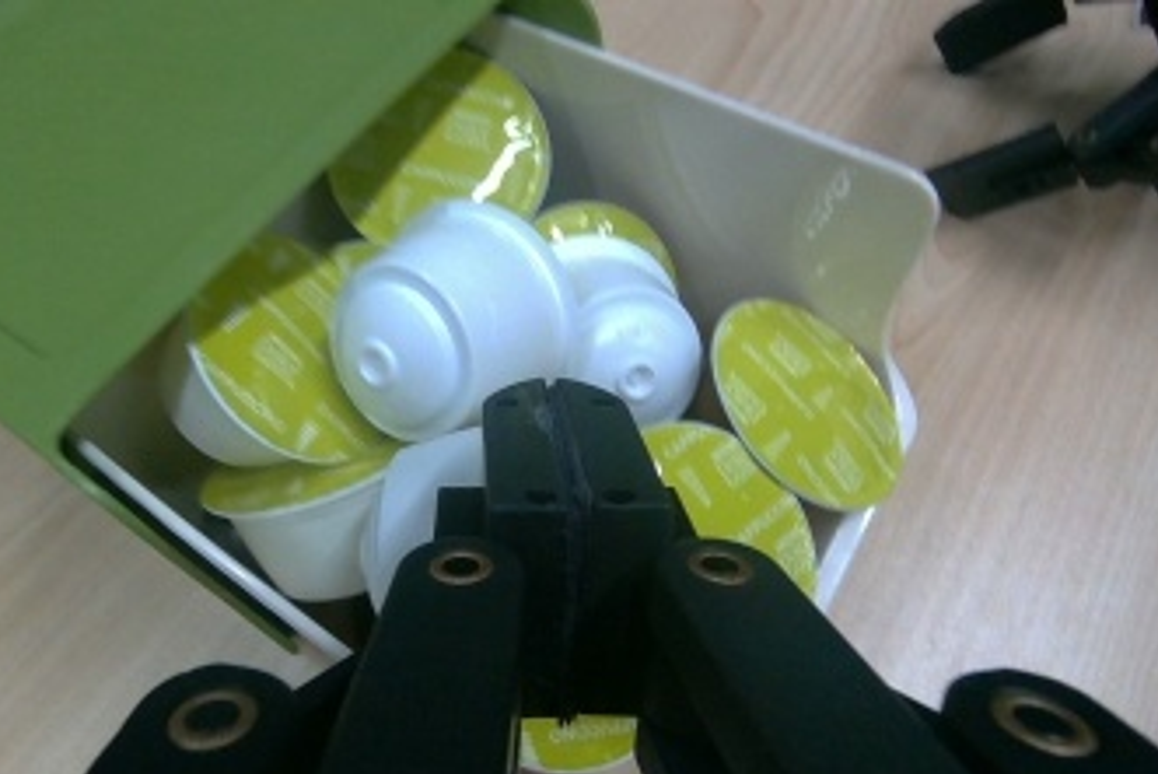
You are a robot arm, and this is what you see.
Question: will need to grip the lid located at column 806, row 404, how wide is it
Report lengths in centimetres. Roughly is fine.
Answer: Around 5cm, I'd say.

